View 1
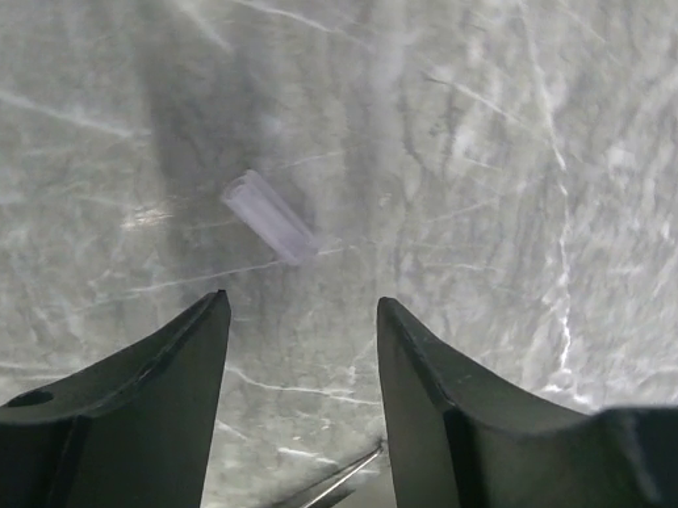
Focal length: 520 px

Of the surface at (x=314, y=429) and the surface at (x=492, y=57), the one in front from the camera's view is the surface at (x=492, y=57).
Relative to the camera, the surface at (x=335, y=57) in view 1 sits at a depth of 16.4 cm.
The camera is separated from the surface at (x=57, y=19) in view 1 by 13.1 cm.
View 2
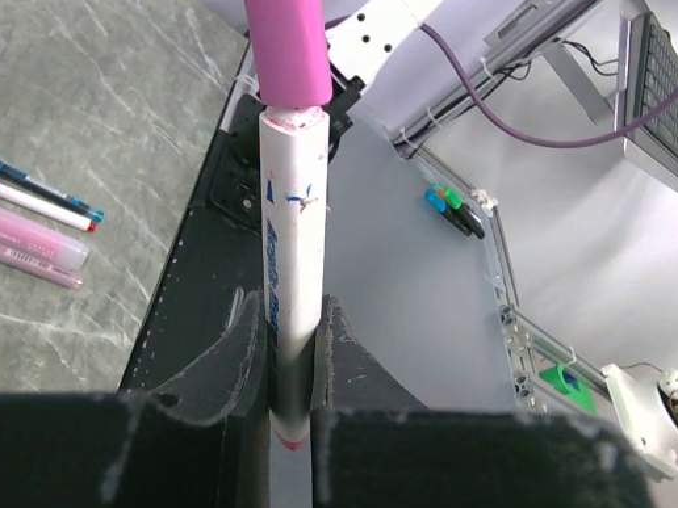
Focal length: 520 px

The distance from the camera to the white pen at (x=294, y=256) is 10.0 cm.
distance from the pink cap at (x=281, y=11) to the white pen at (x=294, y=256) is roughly 4.4 cm
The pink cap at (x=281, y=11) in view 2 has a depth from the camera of 7.5 cm.
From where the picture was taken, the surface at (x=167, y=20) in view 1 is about 14.1 cm away.
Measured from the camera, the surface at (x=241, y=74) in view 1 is 15.7 cm away.
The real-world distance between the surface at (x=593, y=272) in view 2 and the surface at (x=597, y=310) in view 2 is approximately 15.5 cm.
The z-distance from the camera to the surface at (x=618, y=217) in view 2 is 111.5 cm.
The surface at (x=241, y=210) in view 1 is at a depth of 18.3 cm.
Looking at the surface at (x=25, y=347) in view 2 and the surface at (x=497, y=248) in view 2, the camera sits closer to the surface at (x=25, y=347) in view 2.
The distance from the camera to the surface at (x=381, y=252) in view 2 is 65.2 cm.
